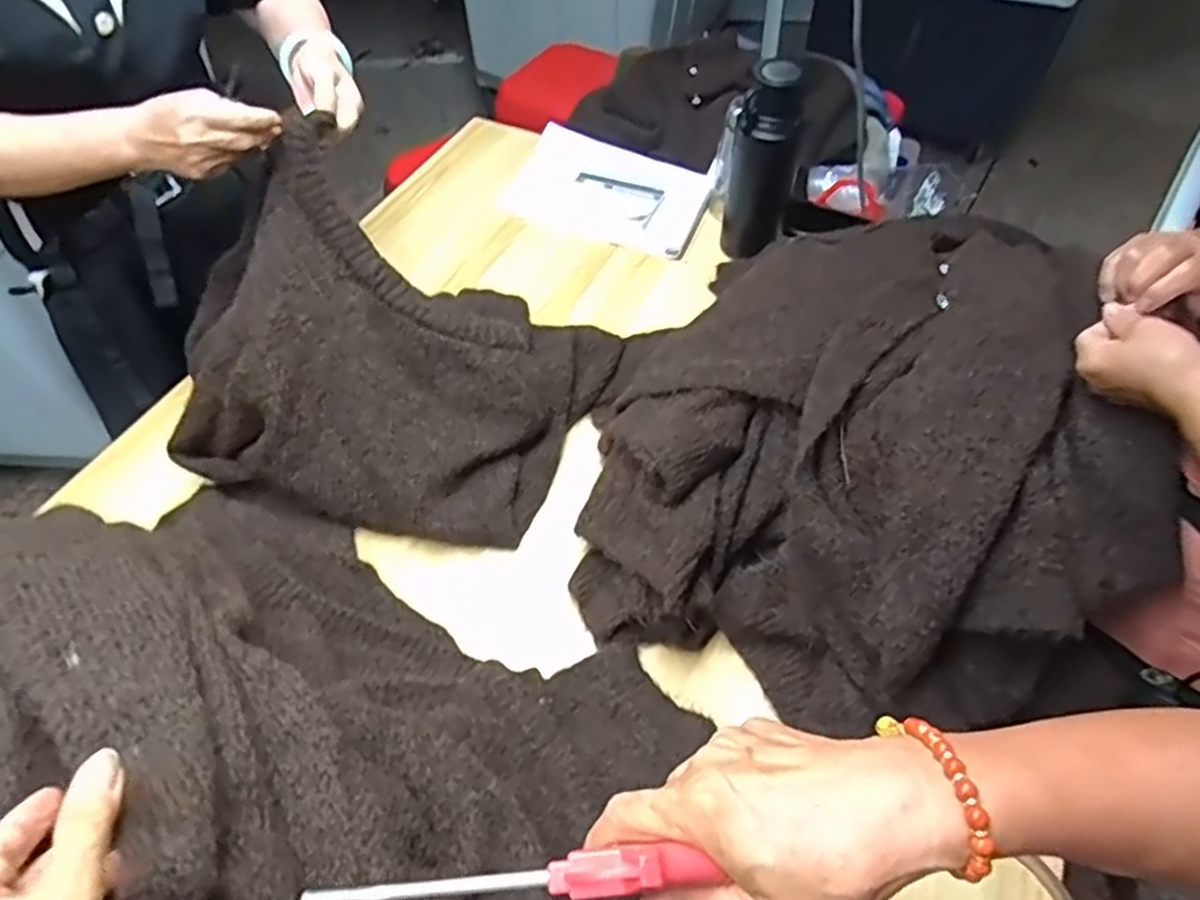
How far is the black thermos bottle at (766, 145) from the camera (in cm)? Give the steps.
Edge pixels: (768, 58), (757, 253)
Physical size ≈ 24.4 cm
Size in pixels = √((768 - 757)² + (253 - 58)²) = 195 px
Focal length ≈ 730 px
Distance from the camera = focal length · physical size / size in pixels = 730 · 24.4 / 195 = 91.3 cm
